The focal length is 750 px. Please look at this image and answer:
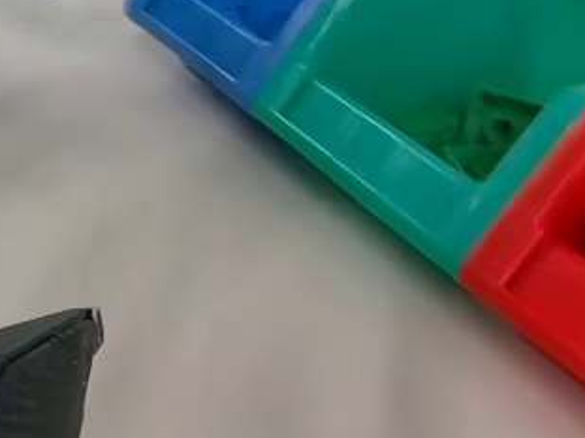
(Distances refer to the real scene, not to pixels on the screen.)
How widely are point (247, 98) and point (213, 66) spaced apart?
0.096 feet

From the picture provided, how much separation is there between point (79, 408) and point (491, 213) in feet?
0.537

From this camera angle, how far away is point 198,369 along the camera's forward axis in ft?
0.723

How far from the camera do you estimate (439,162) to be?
0.248 meters

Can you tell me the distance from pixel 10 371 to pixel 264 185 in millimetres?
247

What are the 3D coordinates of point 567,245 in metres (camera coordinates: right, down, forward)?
(0.081, 0.008, 0.216)

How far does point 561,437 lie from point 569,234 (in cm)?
6.2

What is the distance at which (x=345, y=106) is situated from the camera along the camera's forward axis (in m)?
0.278

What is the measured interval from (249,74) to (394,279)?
0.107m

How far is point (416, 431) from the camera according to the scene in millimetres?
206

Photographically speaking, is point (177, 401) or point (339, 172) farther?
point (339, 172)

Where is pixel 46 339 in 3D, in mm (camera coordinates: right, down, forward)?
(-28, 14, 84)

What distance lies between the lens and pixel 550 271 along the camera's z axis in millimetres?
214

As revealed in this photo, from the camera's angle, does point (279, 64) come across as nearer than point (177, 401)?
No

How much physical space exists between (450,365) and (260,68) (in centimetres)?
14.6

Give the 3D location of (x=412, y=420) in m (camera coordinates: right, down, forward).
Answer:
(0.035, 0.058, 0.209)

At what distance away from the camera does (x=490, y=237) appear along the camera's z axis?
0.224 metres

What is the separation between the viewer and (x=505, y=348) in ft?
0.785

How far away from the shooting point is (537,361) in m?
0.235

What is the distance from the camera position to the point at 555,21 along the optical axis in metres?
0.360
